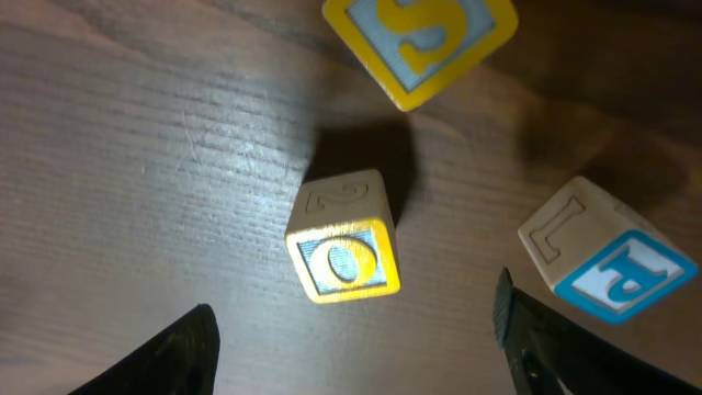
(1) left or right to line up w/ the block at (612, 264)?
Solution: Right.
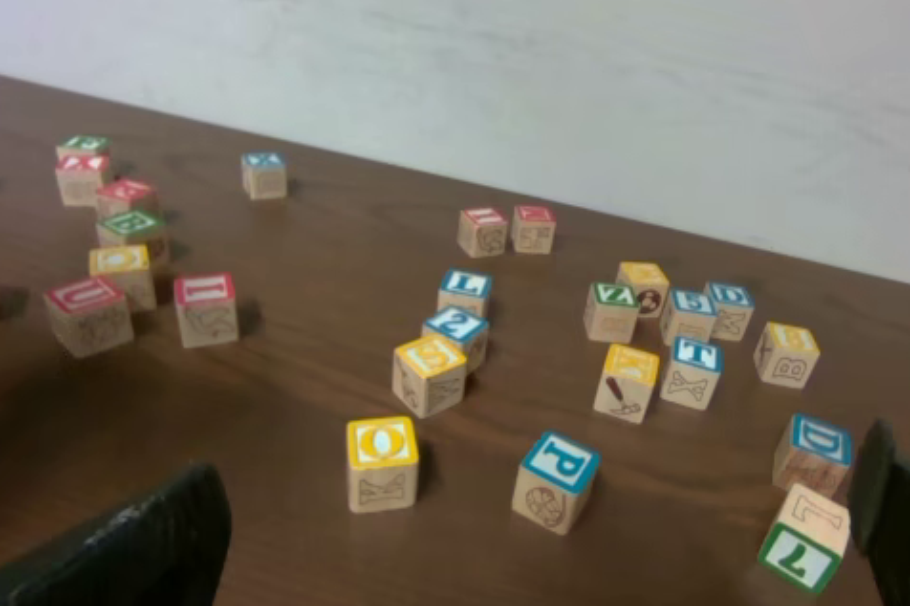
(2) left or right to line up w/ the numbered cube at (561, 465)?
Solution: Right.
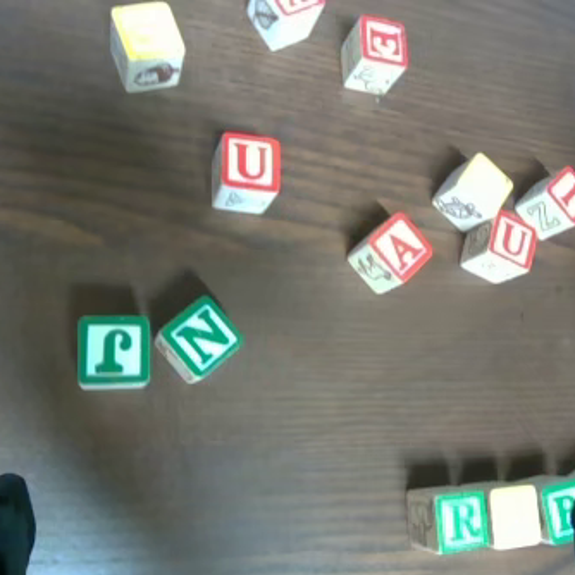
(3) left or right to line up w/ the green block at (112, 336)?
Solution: Left.
